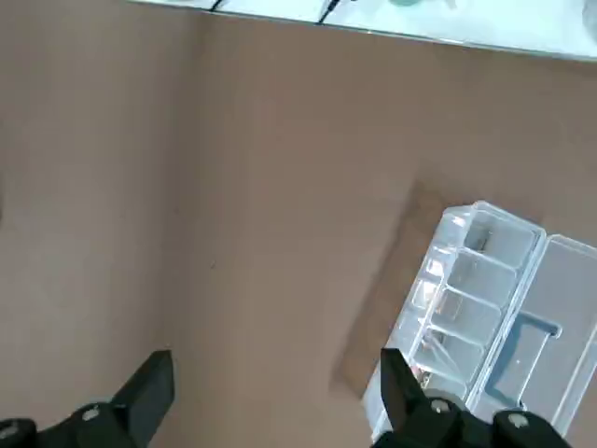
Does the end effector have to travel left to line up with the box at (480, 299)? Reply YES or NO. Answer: NO.
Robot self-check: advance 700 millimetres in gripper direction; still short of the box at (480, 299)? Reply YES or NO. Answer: NO.
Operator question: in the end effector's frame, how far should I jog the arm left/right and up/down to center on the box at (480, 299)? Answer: 262 millimetres right and 89 millimetres down.
